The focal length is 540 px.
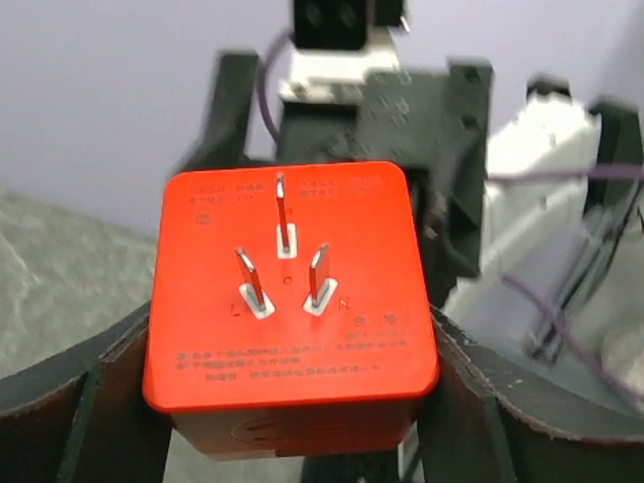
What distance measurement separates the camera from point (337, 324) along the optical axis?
0.352 ft

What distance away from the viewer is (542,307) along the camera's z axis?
2.378 ft

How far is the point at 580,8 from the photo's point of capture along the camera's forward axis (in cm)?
64.6

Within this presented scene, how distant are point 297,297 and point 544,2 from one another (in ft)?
2.21

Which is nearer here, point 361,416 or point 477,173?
point 361,416

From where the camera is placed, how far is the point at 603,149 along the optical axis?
44.8 centimetres

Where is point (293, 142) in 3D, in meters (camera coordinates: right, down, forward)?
(-0.014, -0.049, 0.270)

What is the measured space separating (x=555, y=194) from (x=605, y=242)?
0.26 metres

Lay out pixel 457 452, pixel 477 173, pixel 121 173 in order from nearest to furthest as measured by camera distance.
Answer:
1. pixel 457 452
2. pixel 477 173
3. pixel 121 173

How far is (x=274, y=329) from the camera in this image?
107mm

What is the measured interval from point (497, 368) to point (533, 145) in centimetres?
36.9

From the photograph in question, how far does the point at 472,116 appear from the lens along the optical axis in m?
0.23

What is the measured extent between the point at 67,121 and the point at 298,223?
2.324ft

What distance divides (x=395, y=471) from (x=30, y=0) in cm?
69.3

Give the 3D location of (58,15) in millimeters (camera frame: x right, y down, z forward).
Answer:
(-333, -285, 672)

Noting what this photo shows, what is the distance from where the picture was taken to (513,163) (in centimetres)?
41.3

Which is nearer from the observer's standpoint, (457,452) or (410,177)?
(457,452)

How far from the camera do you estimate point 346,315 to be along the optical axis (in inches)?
4.27

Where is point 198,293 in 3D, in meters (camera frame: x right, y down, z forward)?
(-0.026, 0.011, 0.112)

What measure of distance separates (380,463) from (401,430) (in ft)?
1.21

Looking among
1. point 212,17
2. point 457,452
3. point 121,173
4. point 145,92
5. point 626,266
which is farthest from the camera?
point 626,266

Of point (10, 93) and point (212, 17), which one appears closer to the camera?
point (212, 17)

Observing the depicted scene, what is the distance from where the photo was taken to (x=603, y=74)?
0.67m
